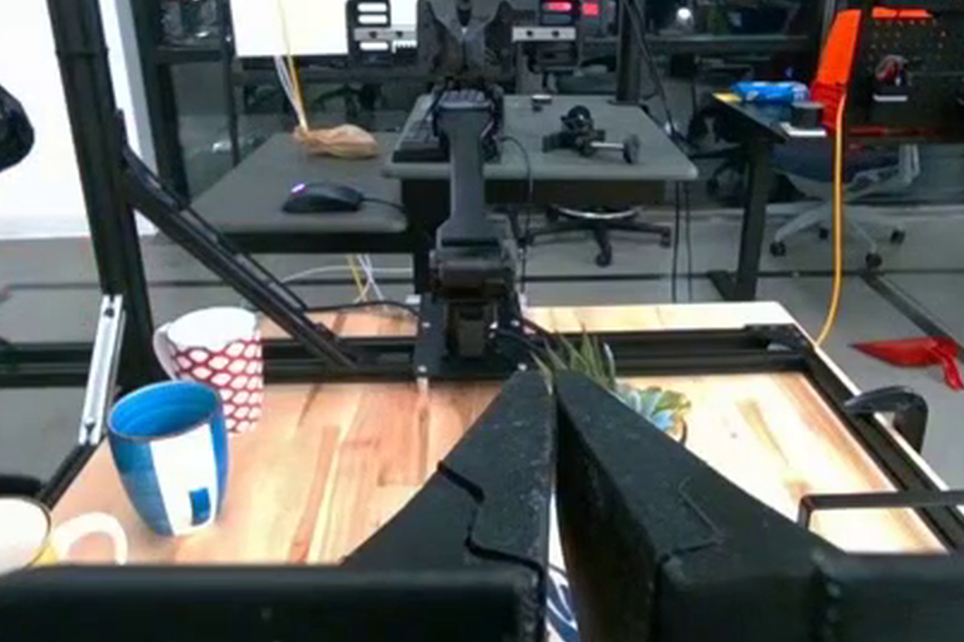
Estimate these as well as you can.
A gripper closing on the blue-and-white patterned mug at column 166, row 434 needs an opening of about 0.077 m.
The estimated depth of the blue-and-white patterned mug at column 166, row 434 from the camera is 0.571 m.
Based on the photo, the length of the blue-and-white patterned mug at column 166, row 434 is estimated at 0.117 m.
